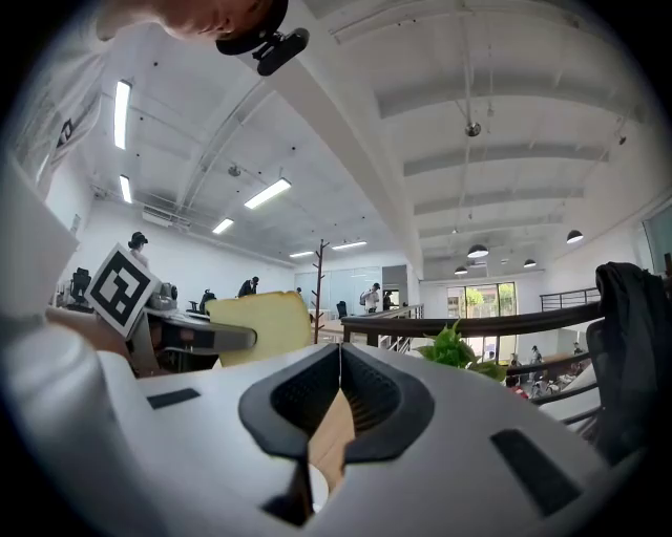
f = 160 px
Prompt: how much further is pixel (x=474, y=327) than pixel (x=208, y=307) from the cam
Response: 0.37 m

Prompt: how much further is pixel (x=303, y=246) than pixel (x=384, y=131) from the cam
Response: 4.79 m

Prompt: how much further is pixel (x=342, y=241) than pixel (x=305, y=137) from the cam
Response: 4.45 m

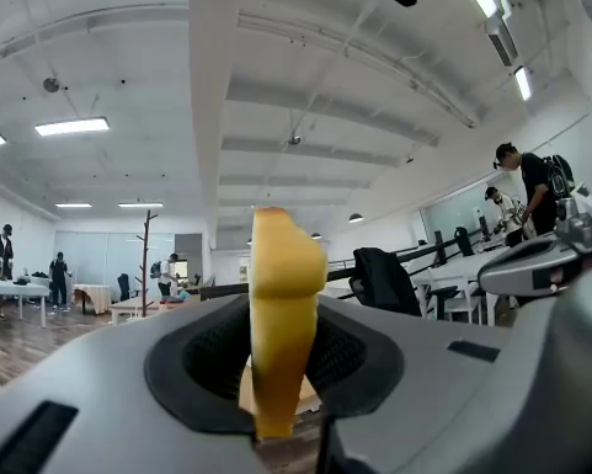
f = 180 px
Prompt: how much further is pixel (x=280, y=202) than pixel (x=314, y=83) from the cam
Response: 4.44 m

Prompt: how much further is pixel (x=191, y=204) than pixel (x=421, y=86) from the cam
Response: 3.27 m

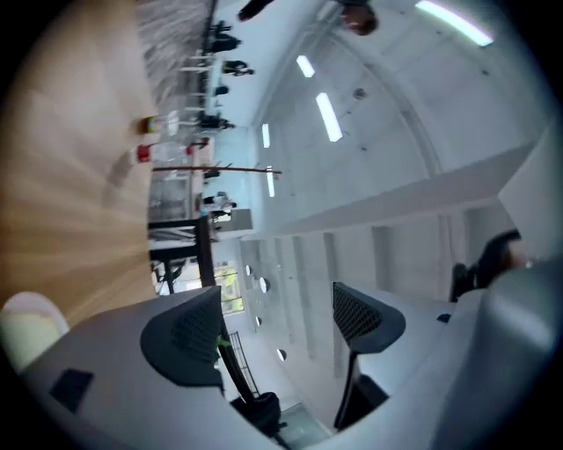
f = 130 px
Prompt: how much further is pixel (x=254, y=225) than pixel (x=309, y=277) from the cam
Response: 1.30 m

Prompt: how much further is pixel (x=285, y=197) than pixel (x=389, y=265) from the cam
Response: 3.44 m

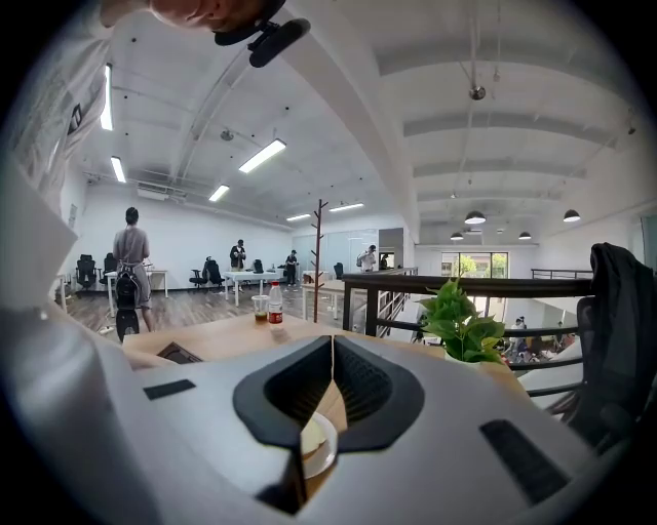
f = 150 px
Prompt: how much further is pixel (x=204, y=294) than pixel (x=441, y=303) from the cam
Response: 3.59 m

